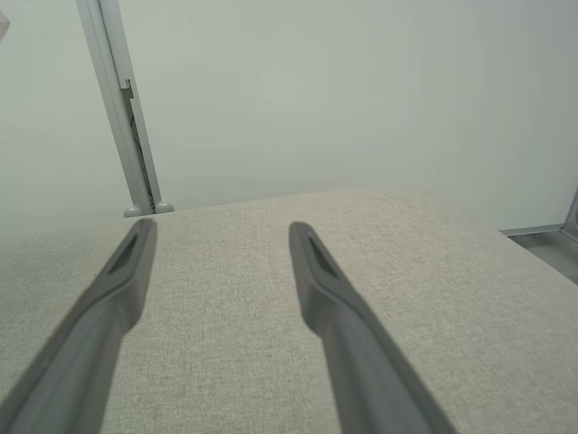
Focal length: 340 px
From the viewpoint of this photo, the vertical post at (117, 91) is 57.6 centimeters away.
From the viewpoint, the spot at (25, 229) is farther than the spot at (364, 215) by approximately 25.2 centimeters.
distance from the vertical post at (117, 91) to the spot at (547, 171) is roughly 92.4 centimeters
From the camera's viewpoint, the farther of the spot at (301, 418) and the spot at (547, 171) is the spot at (547, 171).
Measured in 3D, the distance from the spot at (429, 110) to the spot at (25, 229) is 88.0 centimeters.
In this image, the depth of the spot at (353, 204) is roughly 41.9 centimeters.
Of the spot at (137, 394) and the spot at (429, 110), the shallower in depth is the spot at (137, 394).
